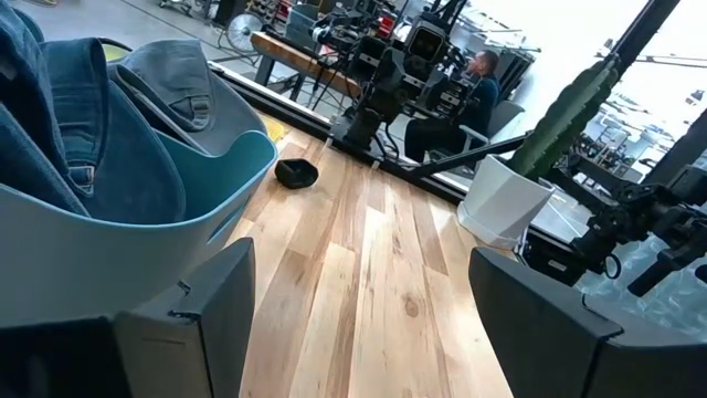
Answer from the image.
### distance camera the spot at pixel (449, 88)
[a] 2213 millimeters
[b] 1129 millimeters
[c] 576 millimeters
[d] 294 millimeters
[c]

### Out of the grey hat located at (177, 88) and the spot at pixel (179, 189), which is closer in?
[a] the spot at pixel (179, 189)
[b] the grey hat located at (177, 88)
[a]

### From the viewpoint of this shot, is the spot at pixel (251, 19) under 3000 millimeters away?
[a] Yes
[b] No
[b]

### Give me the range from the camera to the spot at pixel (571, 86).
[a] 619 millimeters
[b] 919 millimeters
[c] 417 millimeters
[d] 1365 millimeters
[a]

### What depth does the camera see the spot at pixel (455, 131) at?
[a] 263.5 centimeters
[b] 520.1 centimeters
[a]

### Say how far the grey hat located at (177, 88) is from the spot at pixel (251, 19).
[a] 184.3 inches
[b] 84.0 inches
[a]

